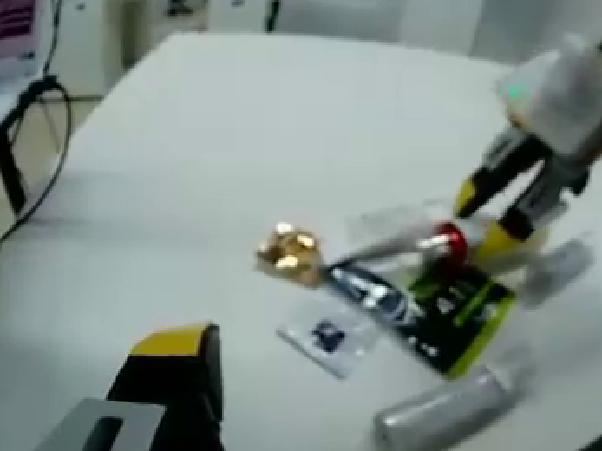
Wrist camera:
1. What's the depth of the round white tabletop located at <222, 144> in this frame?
48.0 cm
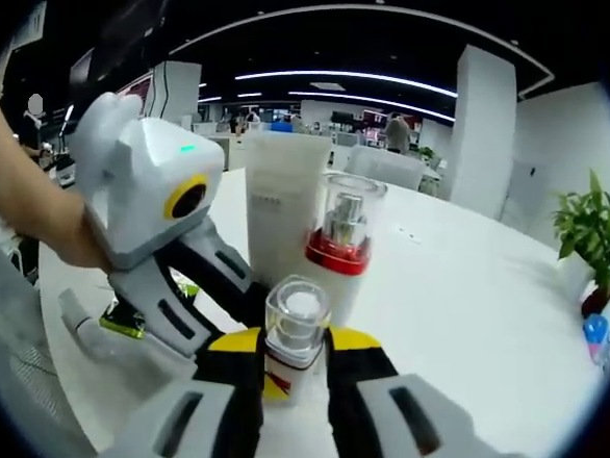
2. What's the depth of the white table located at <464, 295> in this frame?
28.1 cm
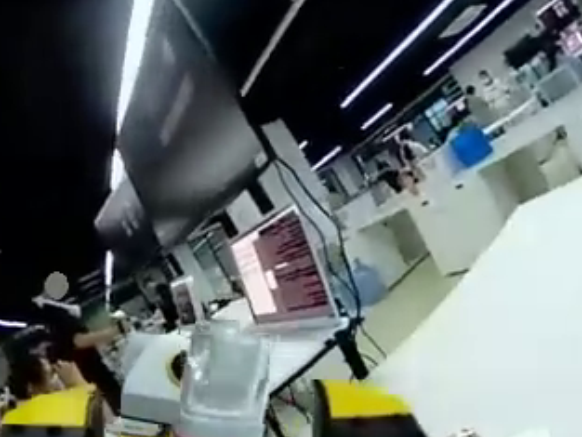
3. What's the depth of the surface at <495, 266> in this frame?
83.4 cm
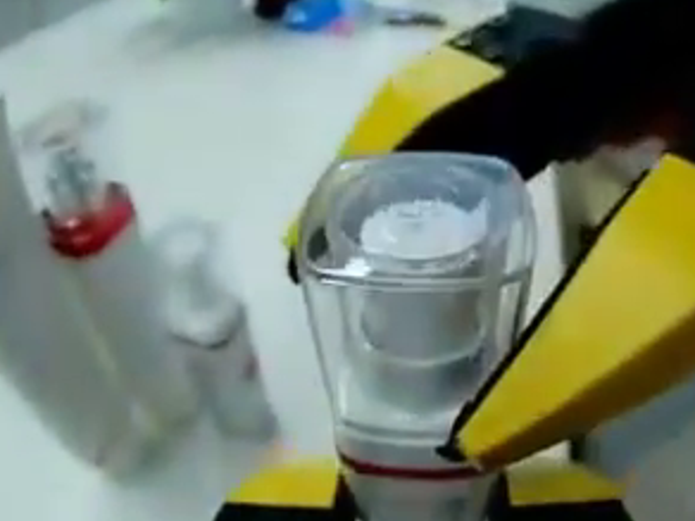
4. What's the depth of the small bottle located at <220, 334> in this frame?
18.9 cm
